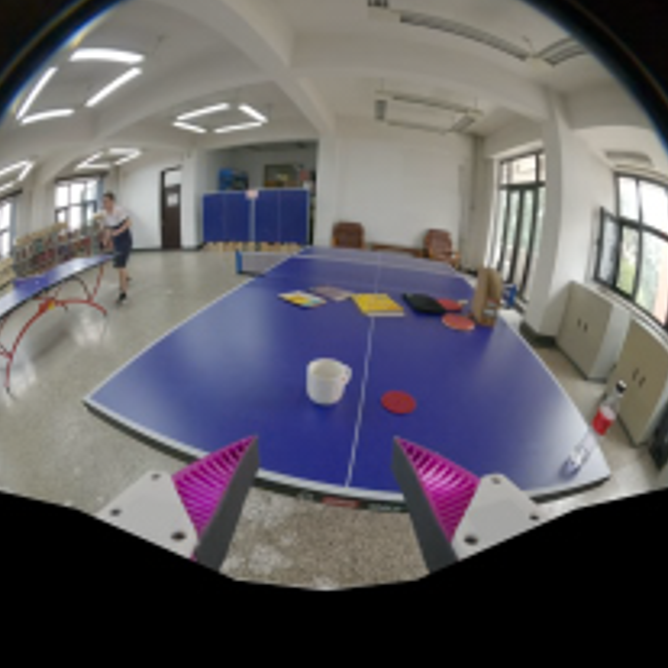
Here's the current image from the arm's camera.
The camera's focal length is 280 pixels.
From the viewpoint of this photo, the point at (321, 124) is 449 centimetres away.
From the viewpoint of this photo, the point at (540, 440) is 55 centimetres away.
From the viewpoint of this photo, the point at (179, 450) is 50 centimetres away.
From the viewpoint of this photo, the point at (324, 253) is 277 centimetres away.
